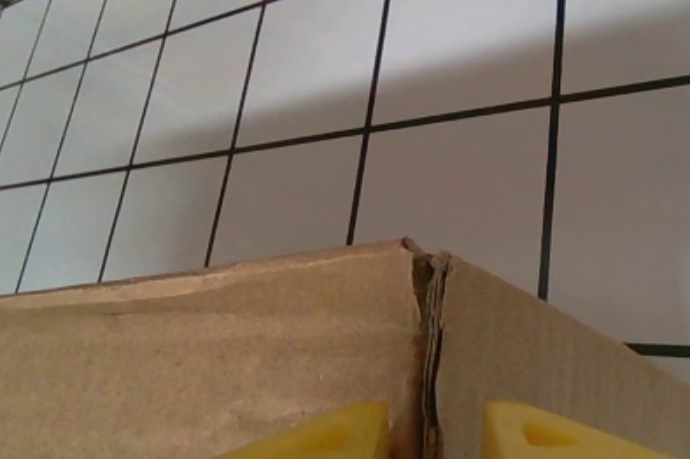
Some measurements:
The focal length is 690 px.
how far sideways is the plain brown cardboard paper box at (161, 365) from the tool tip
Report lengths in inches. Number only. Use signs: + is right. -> -2.0
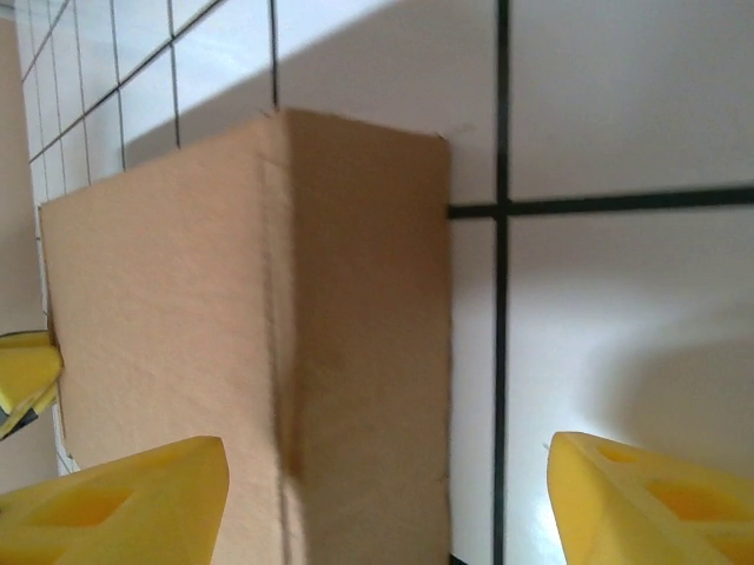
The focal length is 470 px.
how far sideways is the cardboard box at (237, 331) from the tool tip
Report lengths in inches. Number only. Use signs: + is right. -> -1.4
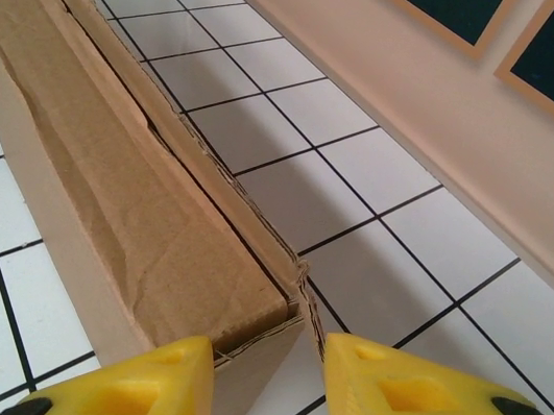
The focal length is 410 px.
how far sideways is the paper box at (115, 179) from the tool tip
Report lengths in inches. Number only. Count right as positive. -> -2.3
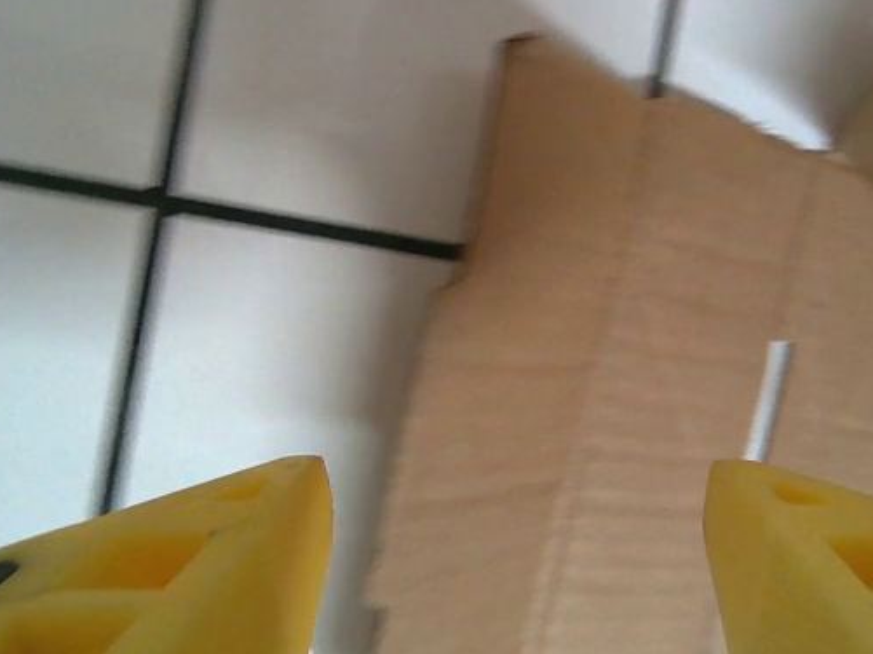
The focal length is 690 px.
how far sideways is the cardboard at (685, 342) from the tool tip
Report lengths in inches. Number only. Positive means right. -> 1.7
